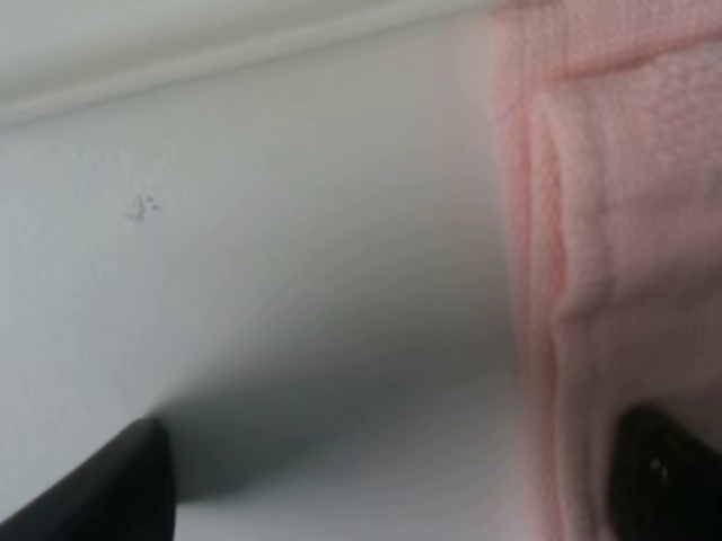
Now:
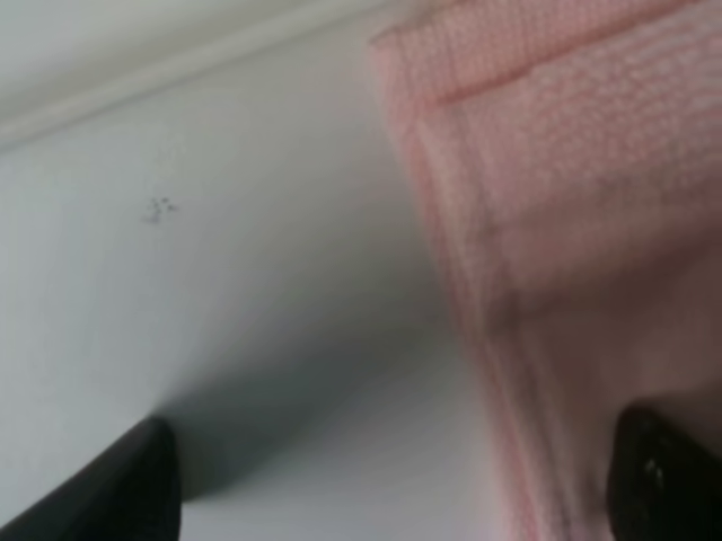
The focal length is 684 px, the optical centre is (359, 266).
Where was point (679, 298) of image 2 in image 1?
[655, 342]
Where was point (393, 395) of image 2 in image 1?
[362, 409]
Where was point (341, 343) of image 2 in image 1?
[315, 350]
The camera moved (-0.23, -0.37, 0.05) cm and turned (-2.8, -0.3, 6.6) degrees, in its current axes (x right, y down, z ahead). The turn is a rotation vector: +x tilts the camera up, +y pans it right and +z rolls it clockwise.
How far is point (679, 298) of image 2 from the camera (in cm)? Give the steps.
Match in image 1: (655, 342)
Lens distortion: small
Without the rotation = (655, 342) rotated by (2.8, 0.3, -6.6) degrees = (663, 274)
Disparity in y = 274 − 298 = -24 px
Pixels from centre = 274 − 266 = 8 px
Depth = (focal length × move down − pixels from centre × move ahead) / disparity = (684 × (-0.37) − 8 × 0.05) / (-24) = (-253.08 − 0.4) / (-24) = -253.48 / (-24) = 10.6 cm
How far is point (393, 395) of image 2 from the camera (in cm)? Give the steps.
Match in image 1: (362, 409)
Lens distortion: small
Without the rotation = (362, 409) rotated by (2.8, 0.3, -6.6) degrees = (380, 373)
Disparity in y = 373 − 395 = -22 px
Pixels from centre = 373 − 266 = 107 px
Depth = (focal length × move down − pixels from centre × move ahead) / disparity = (684 × (-0.37) − 107 × 0.05) / (-22) = (-253.08 − 5.35) / (-22) = -258.43 / (-22) = 11.7 cm
